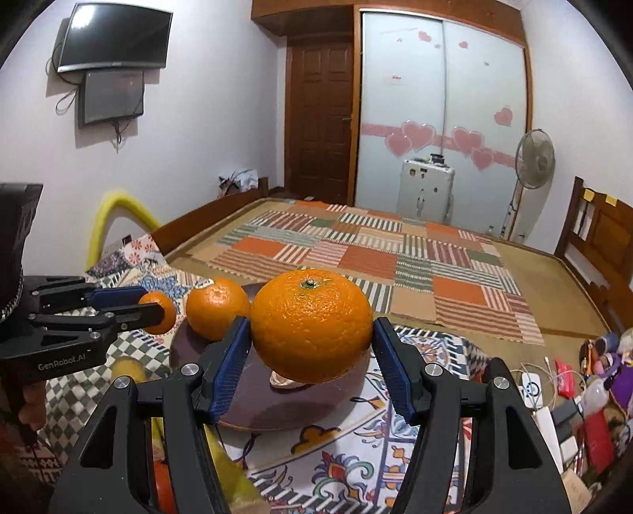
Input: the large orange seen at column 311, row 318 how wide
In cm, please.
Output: Around 5.7 cm across.
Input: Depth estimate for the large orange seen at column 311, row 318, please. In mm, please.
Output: Depth: 102 mm.
